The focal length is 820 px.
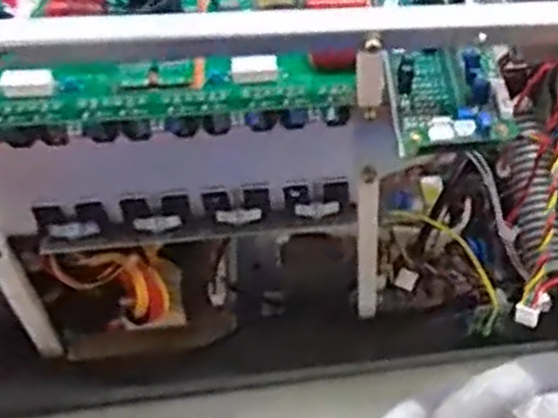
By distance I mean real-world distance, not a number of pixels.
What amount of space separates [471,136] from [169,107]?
15.5 centimetres

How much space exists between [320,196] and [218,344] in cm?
15.2

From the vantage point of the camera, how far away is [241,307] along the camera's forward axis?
0.661 meters

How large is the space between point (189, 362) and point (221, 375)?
0.082ft

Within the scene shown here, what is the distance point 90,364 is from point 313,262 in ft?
0.553

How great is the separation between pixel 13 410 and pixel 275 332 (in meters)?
0.178

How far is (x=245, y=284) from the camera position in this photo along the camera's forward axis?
66.3 centimetres

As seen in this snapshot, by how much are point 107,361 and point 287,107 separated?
271 millimetres

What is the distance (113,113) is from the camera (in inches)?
17.30

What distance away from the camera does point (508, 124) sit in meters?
0.424

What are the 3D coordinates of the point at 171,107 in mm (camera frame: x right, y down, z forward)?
(-51, -53, 436)

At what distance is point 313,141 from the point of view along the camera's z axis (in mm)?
522

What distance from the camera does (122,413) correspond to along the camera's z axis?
0.607 m

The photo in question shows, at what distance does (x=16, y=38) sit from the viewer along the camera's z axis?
15.91 inches

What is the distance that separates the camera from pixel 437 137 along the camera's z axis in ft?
1.371

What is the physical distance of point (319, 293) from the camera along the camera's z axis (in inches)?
23.64

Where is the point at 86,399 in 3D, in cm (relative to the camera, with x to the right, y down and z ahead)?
(-12.3, 12.6, 61.8)

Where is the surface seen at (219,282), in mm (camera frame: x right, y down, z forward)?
(-36, 50, 611)
